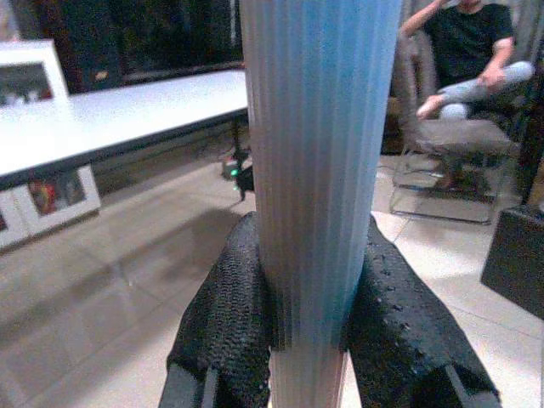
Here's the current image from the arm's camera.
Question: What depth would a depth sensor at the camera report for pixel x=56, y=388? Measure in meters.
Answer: 0.945 m

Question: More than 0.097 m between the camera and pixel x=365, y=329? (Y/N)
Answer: N

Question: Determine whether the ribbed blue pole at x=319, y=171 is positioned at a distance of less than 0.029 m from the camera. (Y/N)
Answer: N

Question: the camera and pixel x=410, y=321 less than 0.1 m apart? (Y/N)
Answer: Y

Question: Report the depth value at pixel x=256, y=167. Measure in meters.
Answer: 0.062 m

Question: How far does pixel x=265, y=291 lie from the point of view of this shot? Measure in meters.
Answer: 0.072 m

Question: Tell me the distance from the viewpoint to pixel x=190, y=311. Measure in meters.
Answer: 0.065 m

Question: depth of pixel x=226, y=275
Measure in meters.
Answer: 0.069 m

